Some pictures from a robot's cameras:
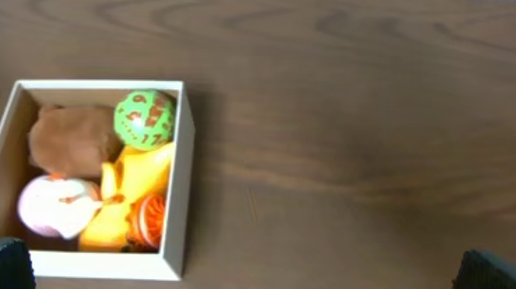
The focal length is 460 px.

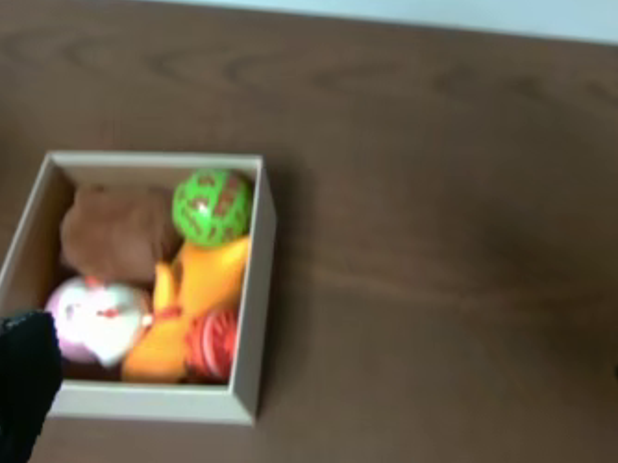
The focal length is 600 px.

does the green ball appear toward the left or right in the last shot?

left

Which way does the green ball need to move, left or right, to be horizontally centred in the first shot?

right

